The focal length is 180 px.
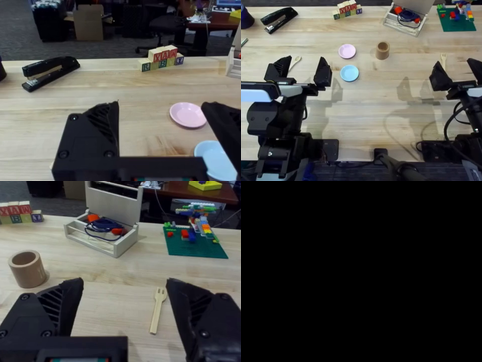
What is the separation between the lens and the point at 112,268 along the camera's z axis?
0.45m

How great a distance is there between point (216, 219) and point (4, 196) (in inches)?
131.54

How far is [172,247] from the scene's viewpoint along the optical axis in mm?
518

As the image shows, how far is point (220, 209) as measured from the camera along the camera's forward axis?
8.611ft

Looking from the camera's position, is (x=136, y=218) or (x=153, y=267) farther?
(x=136, y=218)

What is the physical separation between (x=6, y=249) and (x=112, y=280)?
1.001ft

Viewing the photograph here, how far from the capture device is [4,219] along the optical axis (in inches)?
23.00

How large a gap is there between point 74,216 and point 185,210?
7.519ft

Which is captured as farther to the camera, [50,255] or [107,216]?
[107,216]

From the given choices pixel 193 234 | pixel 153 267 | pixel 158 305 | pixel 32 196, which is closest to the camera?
pixel 158 305

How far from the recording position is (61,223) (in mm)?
611

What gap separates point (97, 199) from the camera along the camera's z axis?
20.93 inches

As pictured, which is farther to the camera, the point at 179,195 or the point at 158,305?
the point at 179,195

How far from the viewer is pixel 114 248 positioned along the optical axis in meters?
0.46

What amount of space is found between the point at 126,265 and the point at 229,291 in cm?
23.9

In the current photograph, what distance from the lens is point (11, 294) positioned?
37.5cm

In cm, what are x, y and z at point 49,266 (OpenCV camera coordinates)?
(-17.0, -1.2, 44.3)

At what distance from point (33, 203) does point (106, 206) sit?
9.323 feet

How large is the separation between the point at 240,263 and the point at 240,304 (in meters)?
0.15

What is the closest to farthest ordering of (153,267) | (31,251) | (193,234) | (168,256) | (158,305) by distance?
(158,305) < (31,251) < (153,267) < (168,256) < (193,234)

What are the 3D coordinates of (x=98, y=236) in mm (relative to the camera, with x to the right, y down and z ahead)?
(-62, -99, 511)

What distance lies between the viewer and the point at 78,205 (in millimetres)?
2903

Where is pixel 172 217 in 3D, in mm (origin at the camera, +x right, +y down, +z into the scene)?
(498, -523, 1757)
